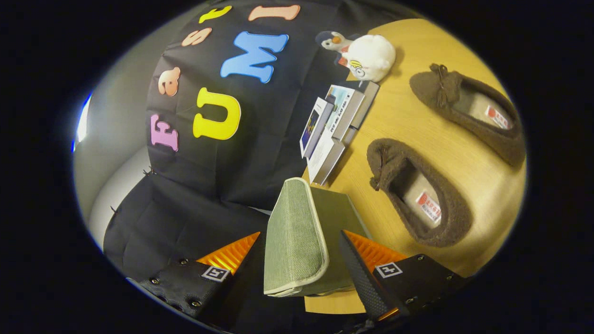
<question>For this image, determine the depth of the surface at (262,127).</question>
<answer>79.2 cm</answer>
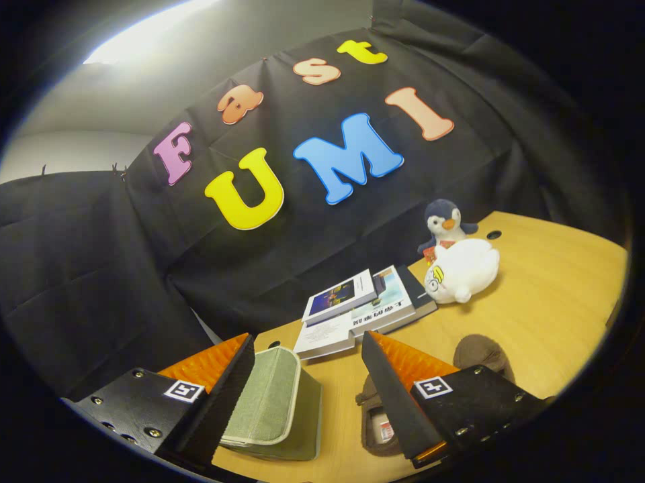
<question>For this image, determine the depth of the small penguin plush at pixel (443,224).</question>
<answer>50.7 cm</answer>
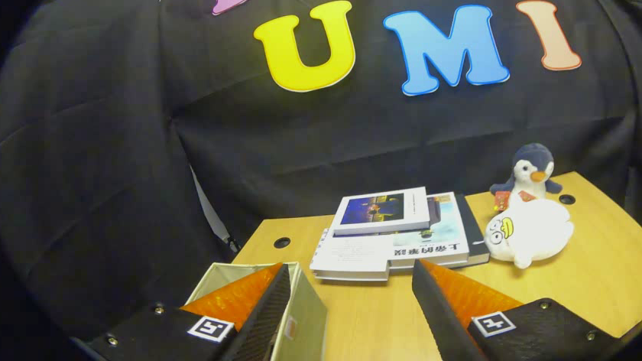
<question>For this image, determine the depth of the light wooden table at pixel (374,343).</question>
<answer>34.4 cm</answer>
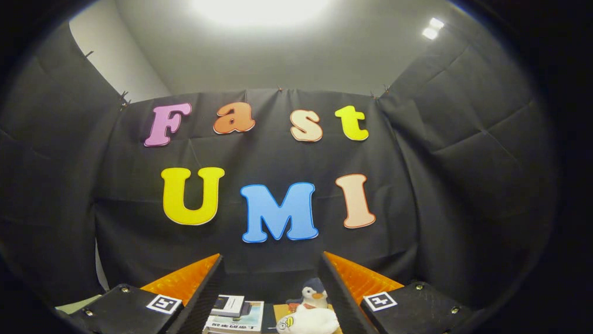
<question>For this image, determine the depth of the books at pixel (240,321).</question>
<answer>38.1 cm</answer>
